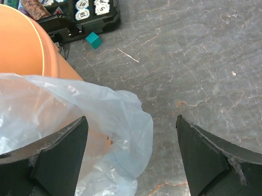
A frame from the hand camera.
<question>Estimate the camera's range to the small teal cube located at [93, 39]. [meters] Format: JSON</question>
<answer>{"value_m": 0.455}</answer>
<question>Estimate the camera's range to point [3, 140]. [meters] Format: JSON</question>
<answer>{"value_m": 0.126}</answer>
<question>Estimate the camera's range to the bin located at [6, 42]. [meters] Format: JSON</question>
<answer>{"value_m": 0.267}</answer>
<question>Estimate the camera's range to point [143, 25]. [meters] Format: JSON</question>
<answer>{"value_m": 0.471}</answer>
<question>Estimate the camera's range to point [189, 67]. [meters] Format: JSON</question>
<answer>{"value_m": 0.404}</answer>
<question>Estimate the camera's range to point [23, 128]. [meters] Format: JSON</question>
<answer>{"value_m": 0.135}</answer>
